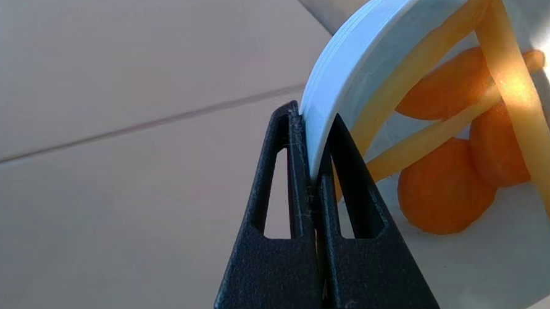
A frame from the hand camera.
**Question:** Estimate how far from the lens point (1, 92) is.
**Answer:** 14.2 in.

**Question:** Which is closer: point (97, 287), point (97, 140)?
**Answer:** Point (97, 287).

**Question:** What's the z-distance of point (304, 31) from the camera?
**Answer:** 24.7 in.

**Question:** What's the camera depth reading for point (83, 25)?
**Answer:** 17.7 in.

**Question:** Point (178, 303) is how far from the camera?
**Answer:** 12.2 in.

